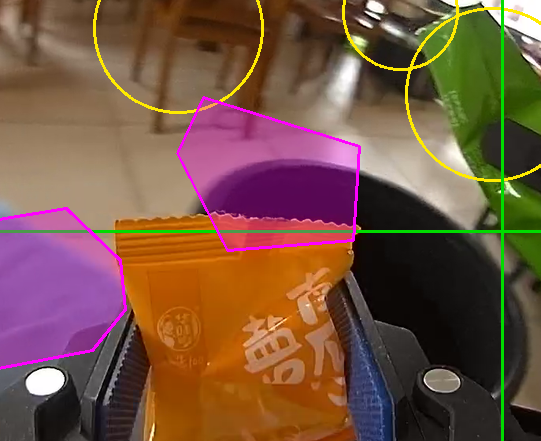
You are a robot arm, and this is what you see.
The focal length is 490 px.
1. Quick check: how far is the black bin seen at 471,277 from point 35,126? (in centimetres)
Roughly 156 cm.
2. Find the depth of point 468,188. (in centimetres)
Roughly 224 cm.
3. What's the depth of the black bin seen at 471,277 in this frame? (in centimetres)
Roughly 41 cm.
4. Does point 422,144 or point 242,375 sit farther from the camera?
Point 422,144.
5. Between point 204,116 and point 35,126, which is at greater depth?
Point 204,116.
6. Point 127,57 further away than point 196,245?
Yes.
